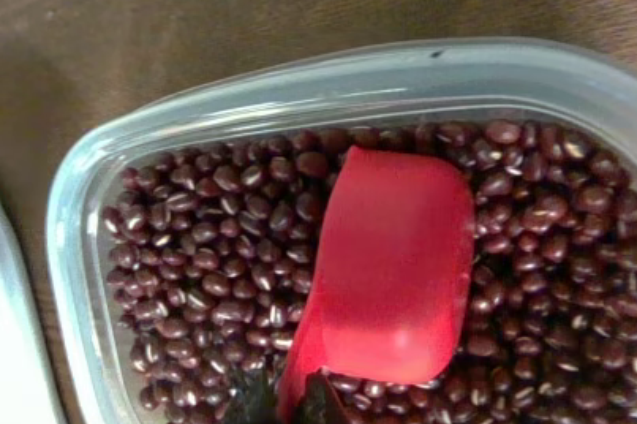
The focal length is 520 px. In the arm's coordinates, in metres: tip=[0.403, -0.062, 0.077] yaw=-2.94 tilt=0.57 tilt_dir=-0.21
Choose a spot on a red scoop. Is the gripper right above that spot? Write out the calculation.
Red scoop: at (380, 329)
Spot straight below the gripper: (430, 268)
Error right in the image ≈ 0.010 m (measured parallel to the ground, though from here the point appears left of the landing spot)
Error up in the image ≈ 0.009 m (measured parallel to the ground, though from here the point appears below the landing spot)
Image right, in the arm's axes = (cos(yaw), sin(yaw)) = (cos(-2.94), sin(-2.94)) = (-0.980, -0.200)
Image up, in the arm's axes = (-sin(yaw), cos(yaw)) = (0.200, -0.980)
Move = error right × image right + error up × image up = 0.010 × (-0.980, -0.200) + 0.009 × (0.200, -0.980) = (-0.008, -0.011) m
Target = tip + move = (0.403, -0.062) + (-0.008, -0.011) = (0.395, -0.073) m
Length of the move = √((-0.008)² + (-0.011)²) = 0.014 m
Lined up (within 0.02 m)? 0.014 < 0.02, so yes
